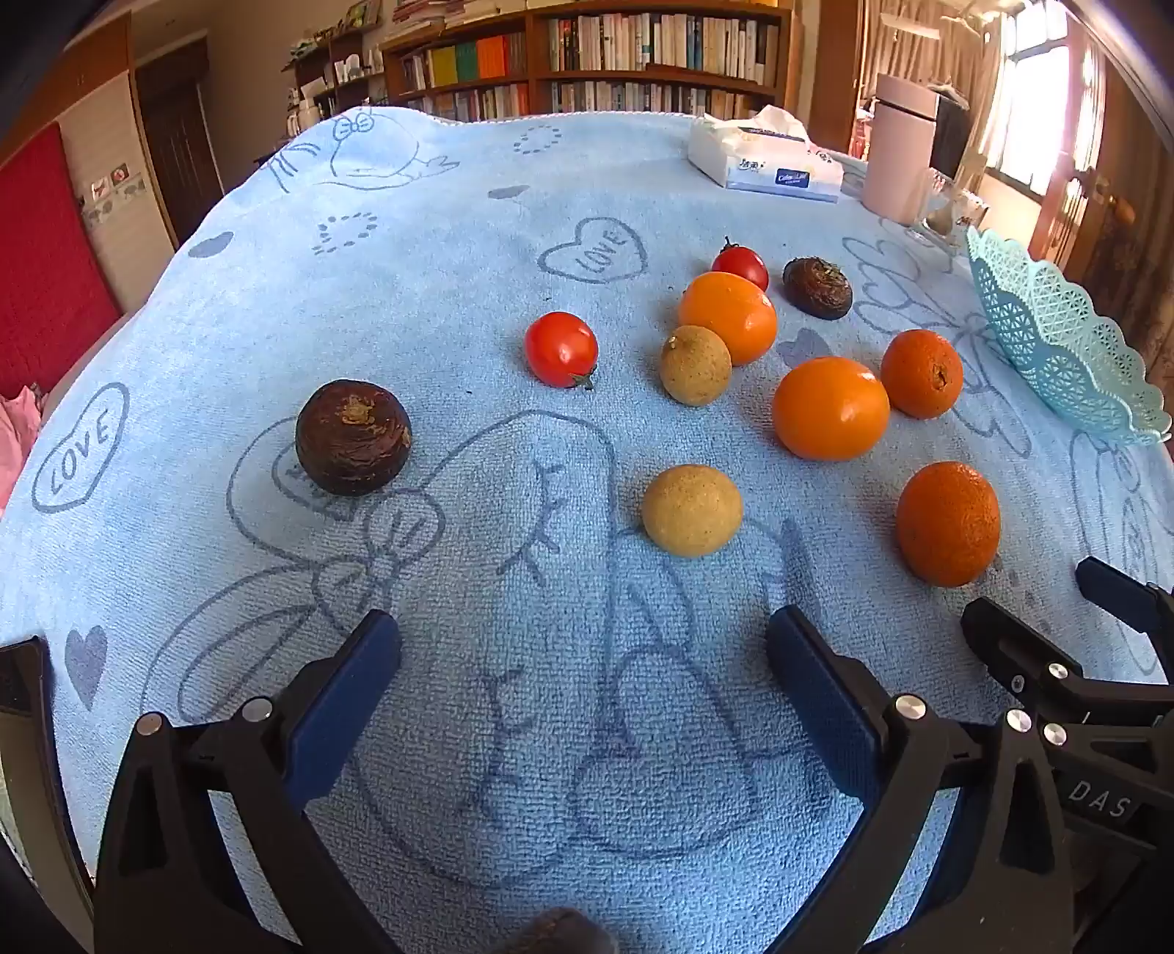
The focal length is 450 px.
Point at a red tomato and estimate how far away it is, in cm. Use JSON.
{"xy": [560, 343], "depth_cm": 14.9}
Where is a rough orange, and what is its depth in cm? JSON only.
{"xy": [947, 508], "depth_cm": 9.9}
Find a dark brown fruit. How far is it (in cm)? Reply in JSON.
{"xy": [352, 439], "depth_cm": 12.4}
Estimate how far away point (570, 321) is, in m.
0.151
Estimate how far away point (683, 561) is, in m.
0.122
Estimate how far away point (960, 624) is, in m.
0.103
